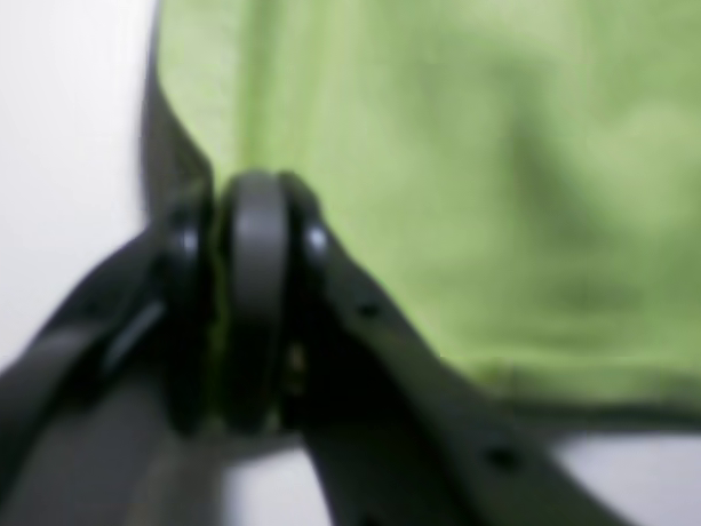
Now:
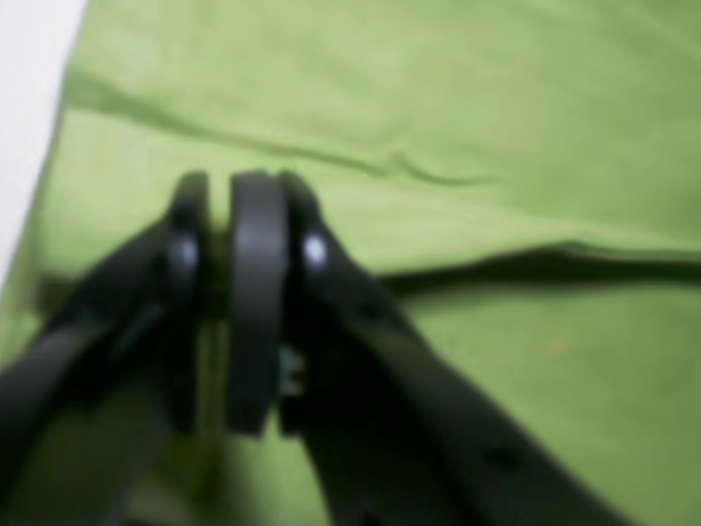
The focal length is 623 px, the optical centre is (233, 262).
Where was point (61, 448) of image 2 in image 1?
on the gripper
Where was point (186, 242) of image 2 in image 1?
on the gripper
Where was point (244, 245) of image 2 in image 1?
moved
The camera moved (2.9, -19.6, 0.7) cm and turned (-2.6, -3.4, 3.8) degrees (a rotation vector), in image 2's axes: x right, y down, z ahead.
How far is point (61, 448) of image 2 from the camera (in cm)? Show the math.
In image 1: it moves with the camera, so can't triangulate
Depth by eye ≈ 6.9 cm
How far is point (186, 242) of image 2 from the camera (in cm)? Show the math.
In image 1: it moves with the camera, so can't triangulate
Depth by eye ≈ 9.8 cm
